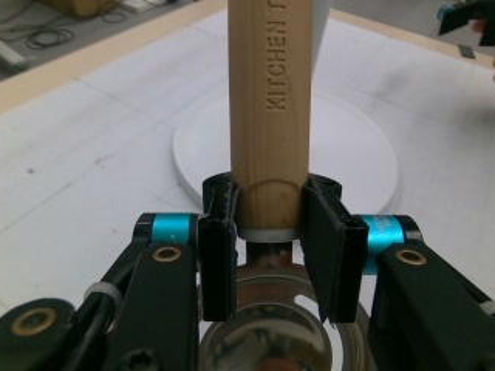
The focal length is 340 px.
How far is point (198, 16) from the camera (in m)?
0.544
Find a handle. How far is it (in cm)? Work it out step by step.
Pixel: (269, 99)
Opposite edges: (231, 121), (310, 120)
Size in pixels = √((310 - 231)² + (121 - 120)²) = 79 px
Real size ≈ 2.3 cm
Distance from the camera = focal length · real size / size in pixels = 340 · 2.3 / 79 = 9.9 cm
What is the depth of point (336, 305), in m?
0.078
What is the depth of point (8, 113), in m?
0.332
